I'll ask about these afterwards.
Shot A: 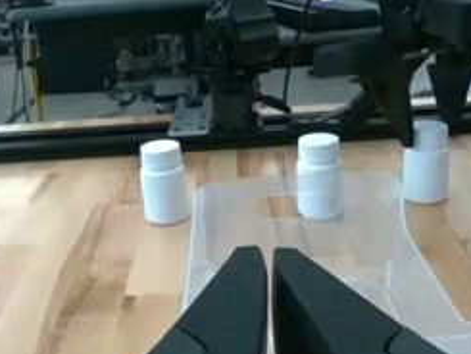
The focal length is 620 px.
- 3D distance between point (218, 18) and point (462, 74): 11 in
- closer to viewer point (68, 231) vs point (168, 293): Point (168, 293)
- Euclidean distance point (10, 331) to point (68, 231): 6 in
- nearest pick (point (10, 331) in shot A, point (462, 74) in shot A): Point (10, 331) in shot A
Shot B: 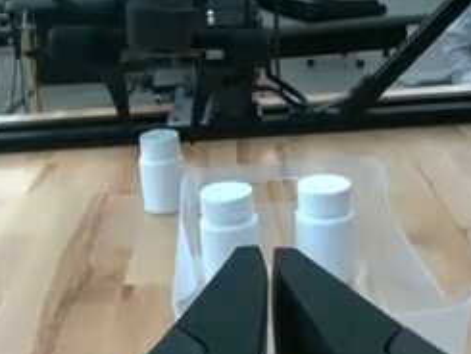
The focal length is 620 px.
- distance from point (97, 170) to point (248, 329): 24 in
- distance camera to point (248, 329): 3 in
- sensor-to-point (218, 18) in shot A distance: 27 in
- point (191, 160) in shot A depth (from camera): 29 in
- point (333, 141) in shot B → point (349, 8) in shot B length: 20 in
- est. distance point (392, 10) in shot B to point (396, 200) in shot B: 27 in
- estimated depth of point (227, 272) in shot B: 4 in
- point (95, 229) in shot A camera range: 22 in
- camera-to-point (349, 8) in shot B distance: 45 in
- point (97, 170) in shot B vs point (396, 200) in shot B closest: Point (396, 200) in shot B
